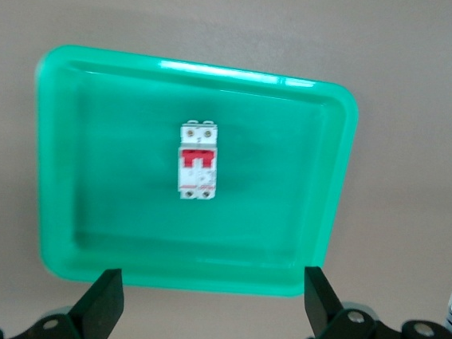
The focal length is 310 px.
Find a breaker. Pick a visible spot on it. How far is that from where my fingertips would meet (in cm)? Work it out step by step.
Where the fingertips would meet: pixel (213, 273), depth ≈ 16.4 cm
Breaker: pixel (198, 137), depth ≈ 30.7 cm
Ahead = object depth − fingertip depth = 30.7 − 16.4 = 14.3 cm
Right of the fingertips ≈ -2.4 cm
Down from the fingertips ≈ -8.3 cm
Straight-line distance = √(ahead² + right² + down²) = √(14.3² + (-2.4)² + (-8.3)²) = 16.7 cm
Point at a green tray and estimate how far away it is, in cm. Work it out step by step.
Pixel: (114, 108)
Edges: (39, 157), (338, 199)
Span in the image = √((338 − 39)² + (199 − 157)²) = 302 px
True span ≈ 32.7 cm
Depth = focal length × true span / span in the image = 310 × 32.7 / 302 = 33.6 cm
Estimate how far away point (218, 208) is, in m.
0.374
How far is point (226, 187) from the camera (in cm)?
36.8
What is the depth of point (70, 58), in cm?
29.7
